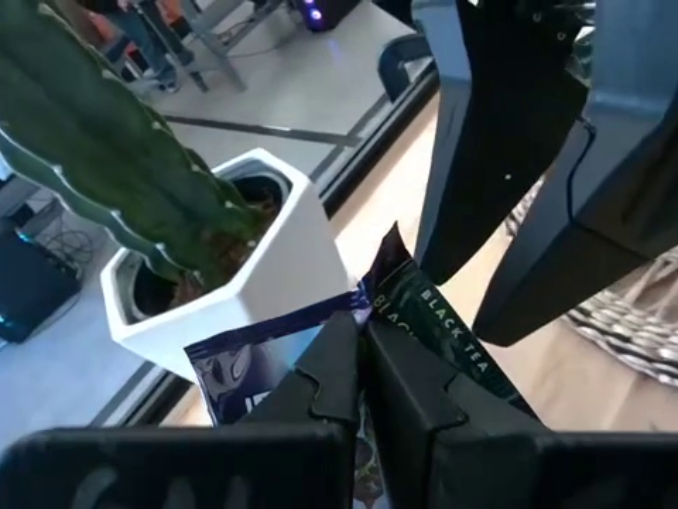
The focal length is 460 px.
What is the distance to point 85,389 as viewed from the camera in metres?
1.953

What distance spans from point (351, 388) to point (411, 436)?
1.2 cm

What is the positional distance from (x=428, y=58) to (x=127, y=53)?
14.463 feet

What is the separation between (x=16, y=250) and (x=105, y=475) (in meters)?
2.819

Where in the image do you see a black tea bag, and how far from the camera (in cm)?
(430, 318), 10.8 cm

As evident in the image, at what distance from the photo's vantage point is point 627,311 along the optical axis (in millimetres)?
257

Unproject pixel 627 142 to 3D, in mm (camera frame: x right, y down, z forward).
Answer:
(50, -19, 80)

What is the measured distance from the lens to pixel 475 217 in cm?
13.3

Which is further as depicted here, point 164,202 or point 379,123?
point 379,123

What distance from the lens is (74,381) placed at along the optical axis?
202.8 cm

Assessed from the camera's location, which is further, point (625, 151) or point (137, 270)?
point (137, 270)

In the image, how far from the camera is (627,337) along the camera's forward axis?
0.810 feet

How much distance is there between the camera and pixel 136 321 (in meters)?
0.238

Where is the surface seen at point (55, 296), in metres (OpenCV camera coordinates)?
(-1.583, 0.233, 2.498)

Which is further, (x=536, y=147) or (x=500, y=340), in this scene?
(x=536, y=147)

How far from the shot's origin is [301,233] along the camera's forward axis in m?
0.241

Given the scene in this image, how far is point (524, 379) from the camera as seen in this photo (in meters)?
0.262

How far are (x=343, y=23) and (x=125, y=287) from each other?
363.5 cm
